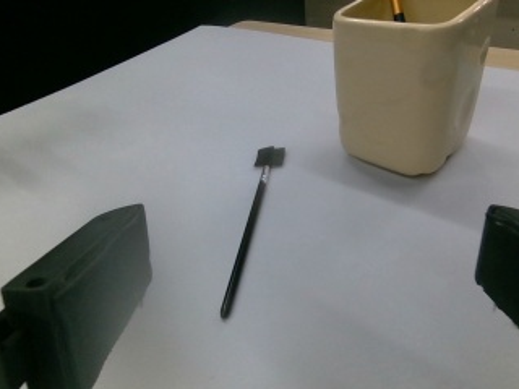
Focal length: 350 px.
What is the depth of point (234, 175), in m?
0.299
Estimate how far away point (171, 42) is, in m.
0.609
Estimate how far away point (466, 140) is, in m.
0.285
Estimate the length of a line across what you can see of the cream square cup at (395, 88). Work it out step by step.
Actual span: about 9.6 cm
Edges: (336, 88), (479, 88)
Span in the image = 479 - 336 = 143 px
